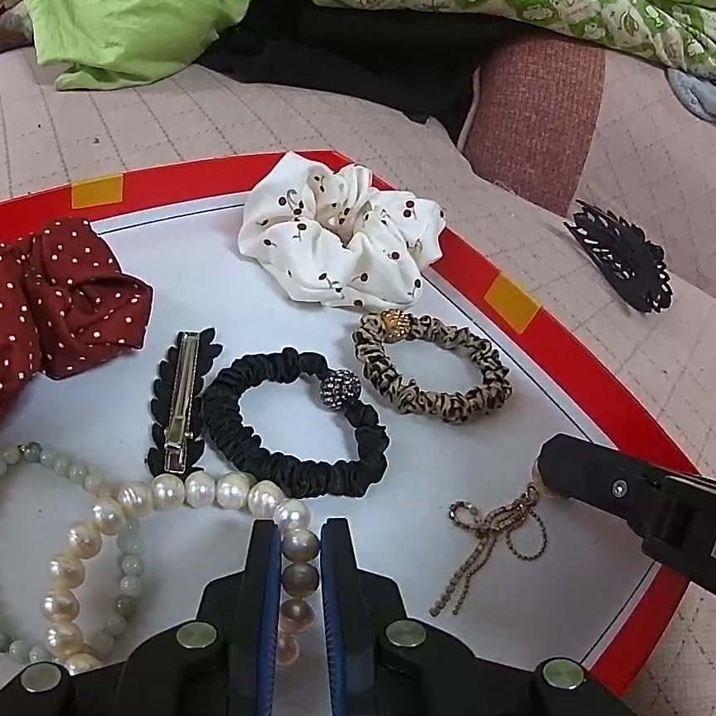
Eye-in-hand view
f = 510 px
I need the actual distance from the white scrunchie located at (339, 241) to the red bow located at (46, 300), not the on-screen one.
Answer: 0.11 m.
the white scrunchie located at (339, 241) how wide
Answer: 0.09 m.
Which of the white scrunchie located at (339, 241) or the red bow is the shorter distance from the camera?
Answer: The red bow.
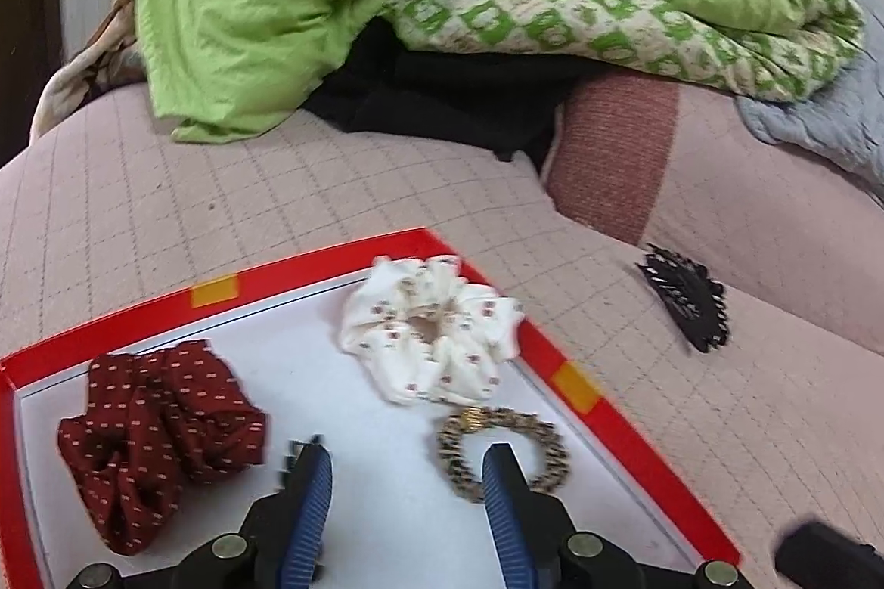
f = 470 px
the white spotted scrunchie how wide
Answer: 0.08 m.
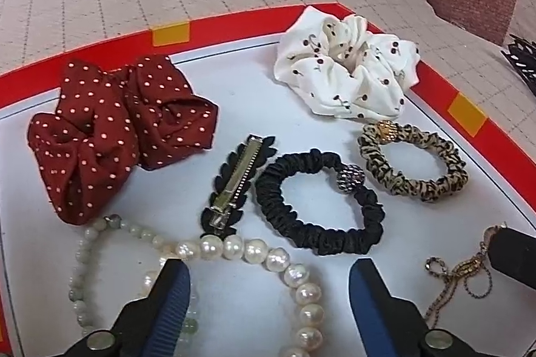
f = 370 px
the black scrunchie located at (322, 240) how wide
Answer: 0.06 m.
